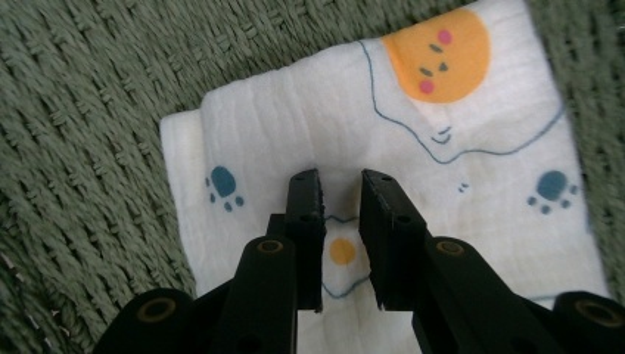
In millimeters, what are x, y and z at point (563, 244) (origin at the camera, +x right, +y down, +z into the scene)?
(77, 20, 97)

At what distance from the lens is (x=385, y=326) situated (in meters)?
0.10

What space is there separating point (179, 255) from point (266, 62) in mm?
88

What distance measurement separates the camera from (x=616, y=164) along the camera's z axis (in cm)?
12.4

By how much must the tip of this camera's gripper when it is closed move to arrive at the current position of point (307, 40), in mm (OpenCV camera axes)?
(-11, -58, 5)

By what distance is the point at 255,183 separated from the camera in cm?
8.9

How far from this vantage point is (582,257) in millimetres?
97

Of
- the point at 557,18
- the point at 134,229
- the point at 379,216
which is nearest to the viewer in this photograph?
the point at 379,216

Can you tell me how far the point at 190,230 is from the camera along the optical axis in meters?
0.10

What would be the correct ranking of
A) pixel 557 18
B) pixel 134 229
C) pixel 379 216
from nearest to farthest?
pixel 379 216, pixel 557 18, pixel 134 229

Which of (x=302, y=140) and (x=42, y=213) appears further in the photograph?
(x=42, y=213)

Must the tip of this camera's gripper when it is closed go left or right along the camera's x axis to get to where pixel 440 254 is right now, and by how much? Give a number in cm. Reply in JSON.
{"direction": "right", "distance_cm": 1.7}

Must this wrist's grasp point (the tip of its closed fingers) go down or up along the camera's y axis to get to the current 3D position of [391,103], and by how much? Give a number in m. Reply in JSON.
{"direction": "up", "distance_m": 0.027}

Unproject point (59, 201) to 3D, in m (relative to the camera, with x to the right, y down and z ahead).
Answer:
(-0.108, 0.010, 0.135)

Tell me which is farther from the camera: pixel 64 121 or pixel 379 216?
pixel 64 121

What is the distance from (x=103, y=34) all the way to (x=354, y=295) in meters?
0.13

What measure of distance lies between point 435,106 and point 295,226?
5.3 cm

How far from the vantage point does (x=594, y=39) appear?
0.12 metres

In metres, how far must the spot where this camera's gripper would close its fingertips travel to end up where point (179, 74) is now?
0.08

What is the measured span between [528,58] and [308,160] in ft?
0.28

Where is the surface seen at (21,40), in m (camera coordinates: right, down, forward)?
(-0.111, -0.052, 0.122)

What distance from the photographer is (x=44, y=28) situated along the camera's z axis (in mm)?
120

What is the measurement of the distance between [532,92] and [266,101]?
0.256 feet

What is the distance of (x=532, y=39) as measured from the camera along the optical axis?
0.350 feet

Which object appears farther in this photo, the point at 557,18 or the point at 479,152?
the point at 557,18

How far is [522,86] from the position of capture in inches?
3.70

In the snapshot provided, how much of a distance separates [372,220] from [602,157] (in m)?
0.11
